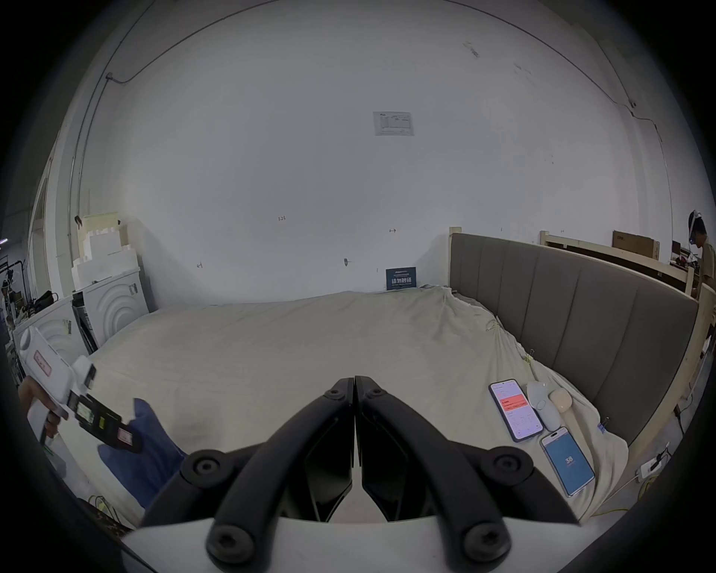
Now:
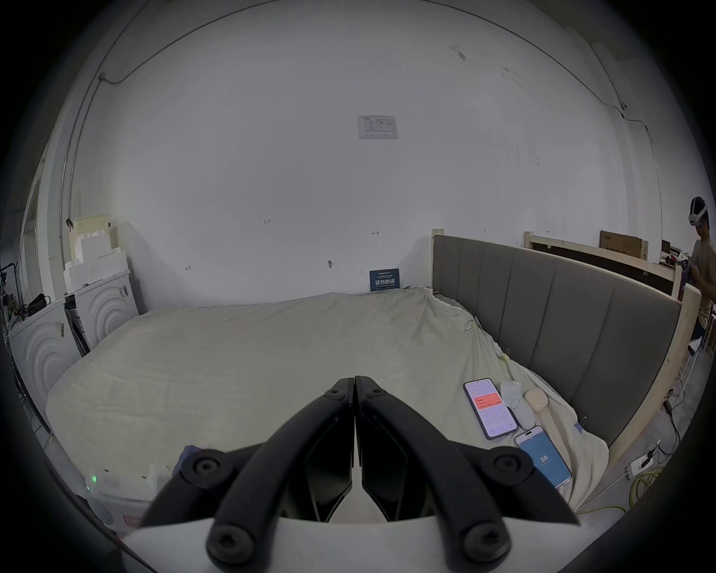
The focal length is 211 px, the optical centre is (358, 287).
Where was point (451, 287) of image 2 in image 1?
[470, 286]
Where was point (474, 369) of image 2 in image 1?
[499, 370]
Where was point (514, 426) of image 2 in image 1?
[540, 428]
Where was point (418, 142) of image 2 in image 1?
[434, 139]
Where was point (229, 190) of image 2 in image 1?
[242, 186]
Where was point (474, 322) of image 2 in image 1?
[496, 322]
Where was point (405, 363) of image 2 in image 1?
[428, 364]
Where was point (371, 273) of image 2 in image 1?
[388, 272]
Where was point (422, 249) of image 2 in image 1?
[439, 247]
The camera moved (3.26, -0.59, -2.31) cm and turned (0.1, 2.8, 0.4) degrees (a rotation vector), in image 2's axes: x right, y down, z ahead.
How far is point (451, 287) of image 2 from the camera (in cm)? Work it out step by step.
In image 1: (470, 286)
Lens distortion: too large to triangulate
Estimated depth ≈ 90.6 cm
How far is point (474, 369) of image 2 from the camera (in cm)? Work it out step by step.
In image 1: (499, 370)
Lens distortion: too large to triangulate
Estimated depth ≈ 47.1 cm
